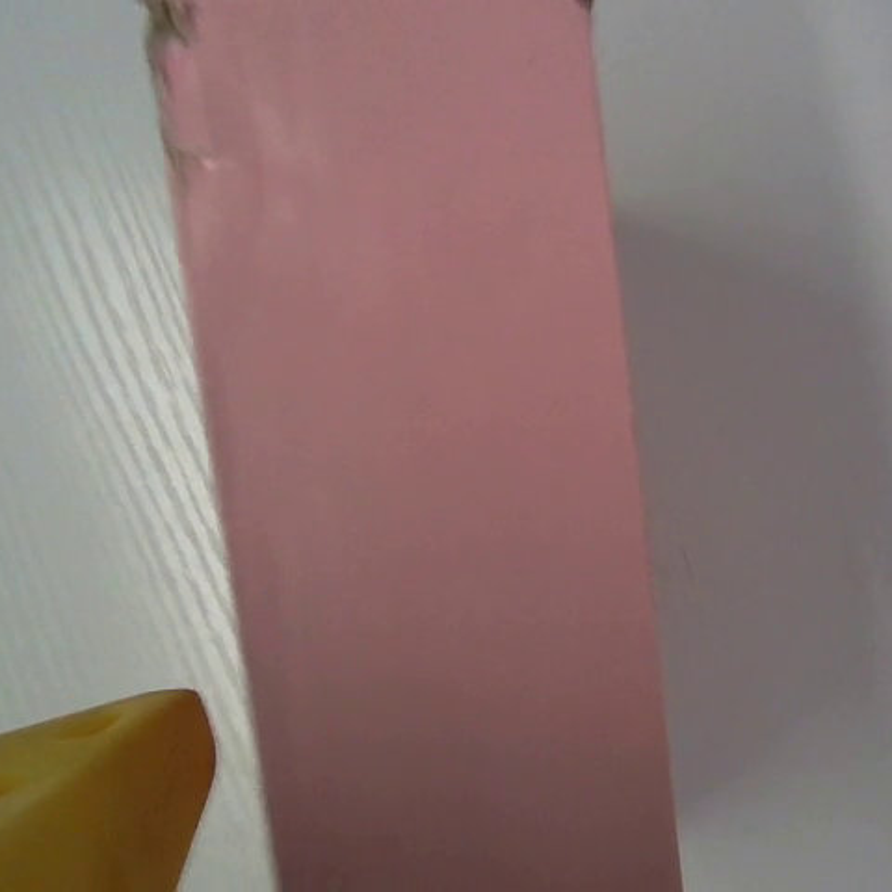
Reaching the box at column 420, row 465 means the fingers travel 1.3 cm left, 4.3 cm up and 1.1 cm back.
